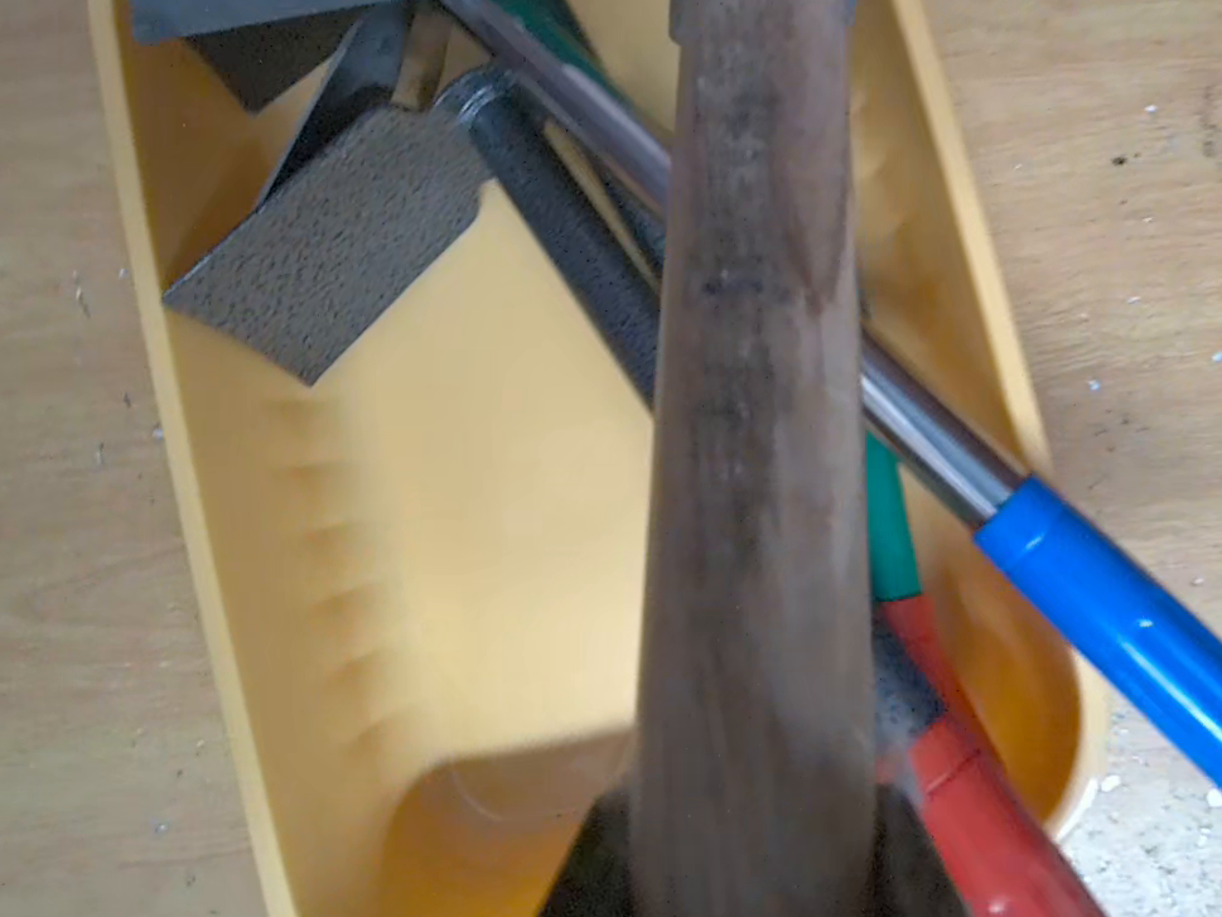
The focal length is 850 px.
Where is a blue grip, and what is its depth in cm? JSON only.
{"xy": [1095, 594], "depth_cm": 21.3}
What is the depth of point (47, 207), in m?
0.33
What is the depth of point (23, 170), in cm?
33.4
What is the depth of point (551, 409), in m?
0.32
